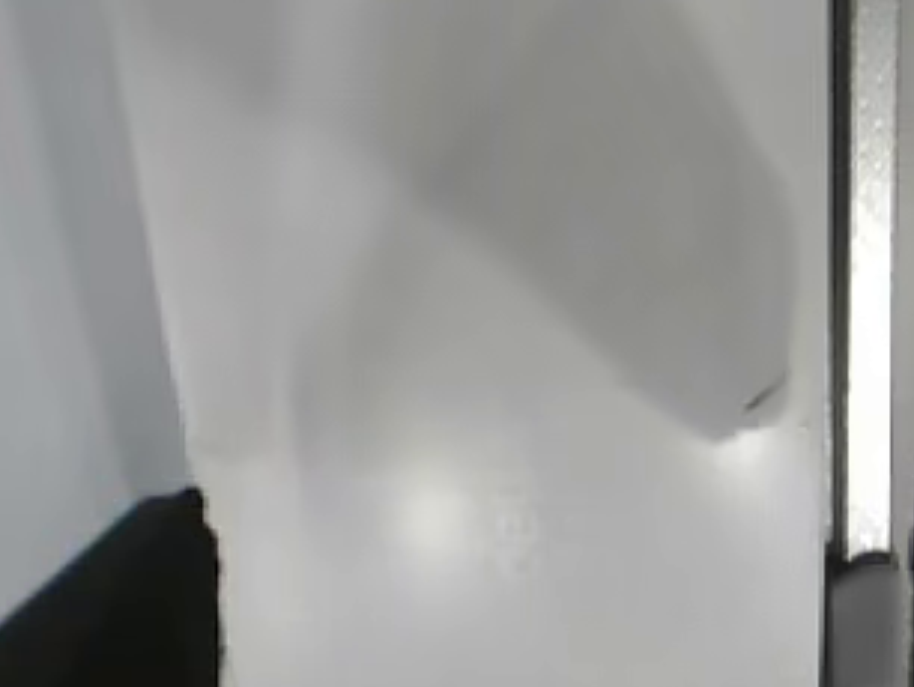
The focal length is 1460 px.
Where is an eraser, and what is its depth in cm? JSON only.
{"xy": [482, 303], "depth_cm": 13.5}
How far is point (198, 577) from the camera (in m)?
0.11
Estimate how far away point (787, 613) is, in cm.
15.3
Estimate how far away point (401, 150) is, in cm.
12.9
